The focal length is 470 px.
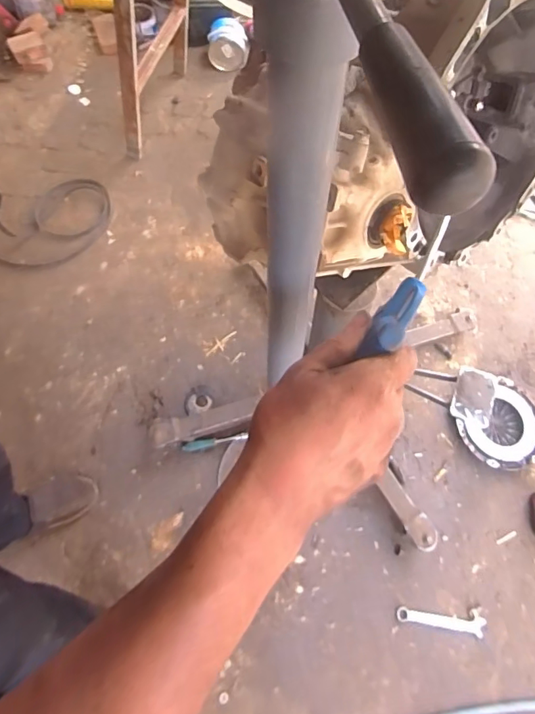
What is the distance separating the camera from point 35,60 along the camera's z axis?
1.768 m

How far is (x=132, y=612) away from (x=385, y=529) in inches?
39.79

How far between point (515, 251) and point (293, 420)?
4.837ft

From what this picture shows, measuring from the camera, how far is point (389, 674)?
1075 mm

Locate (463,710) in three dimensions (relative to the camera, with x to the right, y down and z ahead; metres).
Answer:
(0.394, 0.665, 1.028)

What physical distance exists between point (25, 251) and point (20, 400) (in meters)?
0.484

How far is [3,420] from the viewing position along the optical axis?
1.383m

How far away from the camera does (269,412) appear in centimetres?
30.2

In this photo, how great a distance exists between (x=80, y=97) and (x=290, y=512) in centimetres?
206.5

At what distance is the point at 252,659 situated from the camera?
1.147m

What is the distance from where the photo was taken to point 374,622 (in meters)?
1.115

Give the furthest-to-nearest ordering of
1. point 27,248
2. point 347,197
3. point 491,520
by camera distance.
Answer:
point 27,248 > point 491,520 > point 347,197

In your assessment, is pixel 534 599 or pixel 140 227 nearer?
pixel 534 599

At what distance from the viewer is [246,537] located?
280mm

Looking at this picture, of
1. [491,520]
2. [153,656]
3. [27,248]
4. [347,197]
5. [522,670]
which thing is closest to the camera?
[153,656]

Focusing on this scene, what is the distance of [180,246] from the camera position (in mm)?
1530

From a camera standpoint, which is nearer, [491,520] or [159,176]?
[491,520]

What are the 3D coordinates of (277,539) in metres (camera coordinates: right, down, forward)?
(0.008, 0.097, 0.288)

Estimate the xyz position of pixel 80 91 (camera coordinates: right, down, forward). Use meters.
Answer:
(-0.767, -1.118, 1.818)

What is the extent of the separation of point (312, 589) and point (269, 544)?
3.184 ft

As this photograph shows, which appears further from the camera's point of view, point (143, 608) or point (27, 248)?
point (27, 248)

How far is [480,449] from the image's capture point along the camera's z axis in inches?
46.89

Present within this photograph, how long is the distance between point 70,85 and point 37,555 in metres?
1.691
